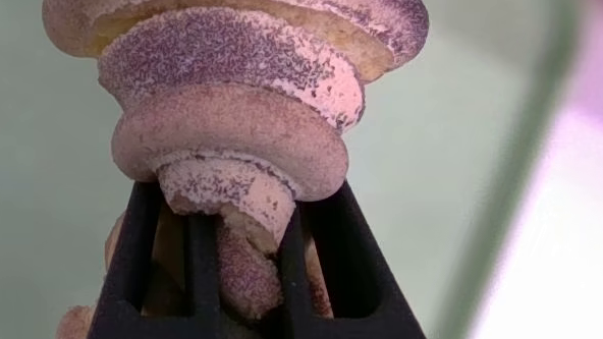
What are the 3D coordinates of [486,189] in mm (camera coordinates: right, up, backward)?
(60, -6, -238)

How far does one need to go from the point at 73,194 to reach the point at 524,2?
167 mm

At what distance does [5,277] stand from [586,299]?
0.19 m

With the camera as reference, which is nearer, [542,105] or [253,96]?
[253,96]

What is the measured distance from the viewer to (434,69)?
23.5 cm

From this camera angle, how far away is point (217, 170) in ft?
0.27

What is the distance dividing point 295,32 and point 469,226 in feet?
0.54

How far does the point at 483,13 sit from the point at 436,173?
0.06m

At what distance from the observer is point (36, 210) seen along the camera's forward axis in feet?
0.63

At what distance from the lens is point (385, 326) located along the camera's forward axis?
7.8cm

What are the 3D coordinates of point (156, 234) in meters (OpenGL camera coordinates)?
(-0.019, -0.009, -0.086)

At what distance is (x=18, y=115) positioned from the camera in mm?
193

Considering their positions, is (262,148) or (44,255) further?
(44,255)

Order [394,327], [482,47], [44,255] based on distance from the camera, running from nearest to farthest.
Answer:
[394,327]
[44,255]
[482,47]

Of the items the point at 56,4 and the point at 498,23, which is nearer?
the point at 56,4

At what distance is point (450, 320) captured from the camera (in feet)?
0.76

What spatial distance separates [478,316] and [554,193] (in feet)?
0.17

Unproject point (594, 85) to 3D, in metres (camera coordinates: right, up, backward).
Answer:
(0.101, 0.030, -0.255)

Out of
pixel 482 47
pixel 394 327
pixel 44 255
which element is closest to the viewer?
pixel 394 327

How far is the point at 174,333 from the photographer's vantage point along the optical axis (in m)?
0.07

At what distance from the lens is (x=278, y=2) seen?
8.2cm

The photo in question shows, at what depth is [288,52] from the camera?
0.08 metres

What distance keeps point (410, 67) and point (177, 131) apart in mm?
163
